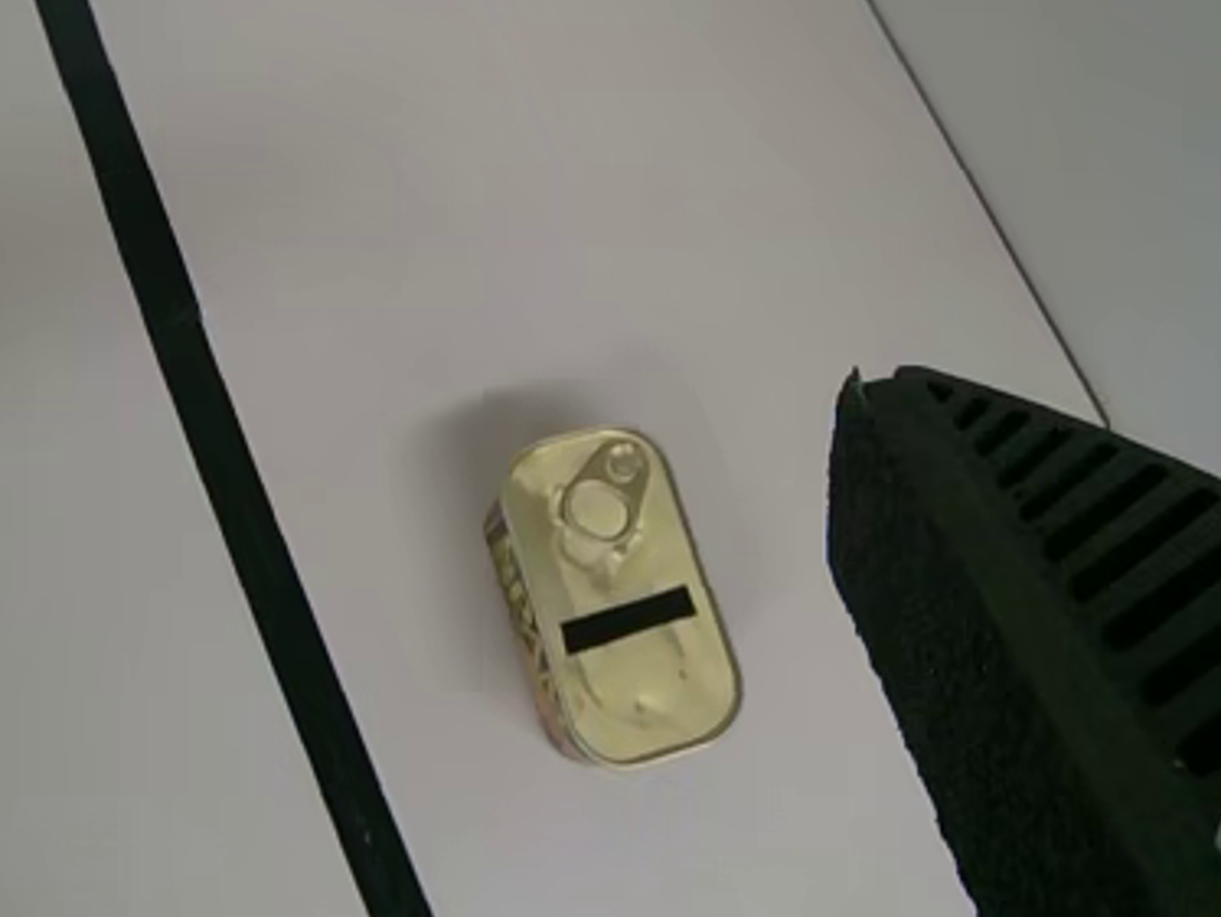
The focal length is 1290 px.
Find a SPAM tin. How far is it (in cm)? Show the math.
Pixel: (651, 677)
Opposite edges: (554, 439), (661, 758)
Size in the image = √((661 − 554)² + (758 − 439)²) = 336 px
Real size ≈ 10.0 cm
Distance from the camera = focal length × real size / size in the image = 1290 × 10.0 / 336 = 38.4 cm
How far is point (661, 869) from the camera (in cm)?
41.0
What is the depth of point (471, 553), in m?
0.436
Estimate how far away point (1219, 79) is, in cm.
39.3
